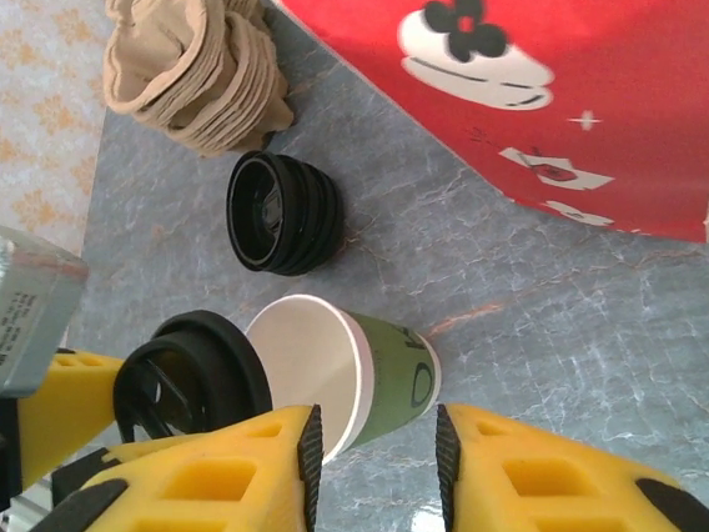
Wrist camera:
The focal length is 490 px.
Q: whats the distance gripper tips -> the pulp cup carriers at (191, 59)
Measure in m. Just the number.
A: 0.320
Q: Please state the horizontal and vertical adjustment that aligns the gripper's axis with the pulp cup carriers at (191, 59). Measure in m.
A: left: 0.129 and up: 0.039
